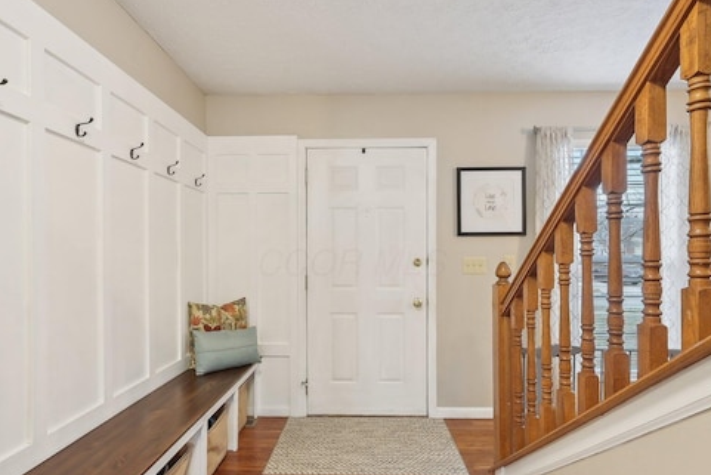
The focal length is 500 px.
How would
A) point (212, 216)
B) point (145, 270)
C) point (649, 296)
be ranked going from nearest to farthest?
point (649, 296) → point (145, 270) → point (212, 216)

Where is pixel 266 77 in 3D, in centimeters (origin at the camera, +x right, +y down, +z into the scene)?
(-59, -105, 332)

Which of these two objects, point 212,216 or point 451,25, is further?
point 212,216

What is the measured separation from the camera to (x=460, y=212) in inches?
142

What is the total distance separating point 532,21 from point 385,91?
1.21 meters

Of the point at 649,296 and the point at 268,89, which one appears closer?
the point at 649,296

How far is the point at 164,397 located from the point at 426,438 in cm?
165

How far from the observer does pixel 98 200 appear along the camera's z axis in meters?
2.06

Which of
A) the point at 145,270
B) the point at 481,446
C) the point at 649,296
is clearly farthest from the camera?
the point at 481,446

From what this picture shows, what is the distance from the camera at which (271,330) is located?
3562 mm

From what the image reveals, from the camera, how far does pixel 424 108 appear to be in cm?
367

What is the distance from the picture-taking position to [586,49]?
294cm

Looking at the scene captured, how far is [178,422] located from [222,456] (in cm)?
74

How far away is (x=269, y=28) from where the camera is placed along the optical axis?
2652 mm

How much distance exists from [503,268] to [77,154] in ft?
5.91

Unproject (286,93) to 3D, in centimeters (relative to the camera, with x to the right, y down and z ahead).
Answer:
(-51, -103, 365)

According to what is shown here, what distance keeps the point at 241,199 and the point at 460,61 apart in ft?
5.72

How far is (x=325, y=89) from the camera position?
3559 mm

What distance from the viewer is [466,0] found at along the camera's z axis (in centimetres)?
239

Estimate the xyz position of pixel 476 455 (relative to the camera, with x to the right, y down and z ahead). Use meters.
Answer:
(0.72, 1.29, 2.88)

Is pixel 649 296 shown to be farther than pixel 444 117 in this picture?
No

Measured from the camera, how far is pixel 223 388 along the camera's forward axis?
2.71 metres

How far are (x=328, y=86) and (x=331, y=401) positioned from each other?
2.26m
